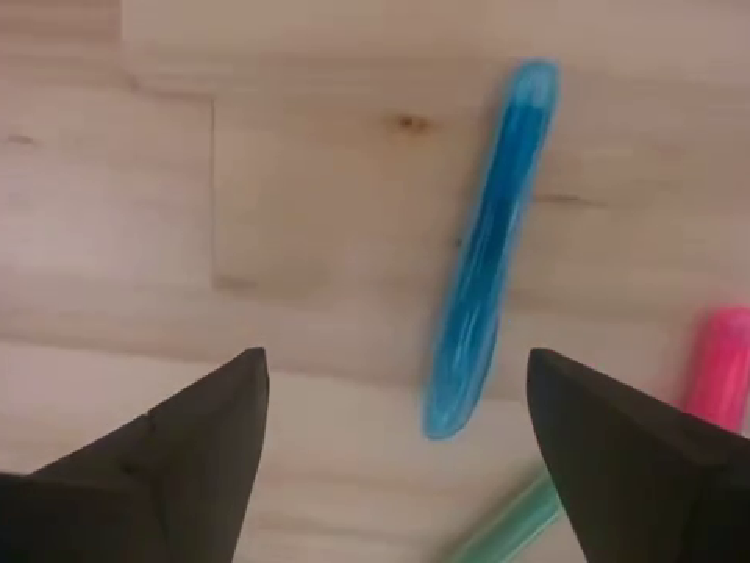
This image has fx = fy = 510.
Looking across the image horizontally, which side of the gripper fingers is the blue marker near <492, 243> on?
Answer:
right
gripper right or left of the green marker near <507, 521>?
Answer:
left
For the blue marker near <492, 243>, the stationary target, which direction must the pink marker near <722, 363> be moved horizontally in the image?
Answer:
left
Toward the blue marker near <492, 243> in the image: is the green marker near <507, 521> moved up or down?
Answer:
up
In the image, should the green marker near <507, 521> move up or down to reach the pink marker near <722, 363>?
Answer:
up
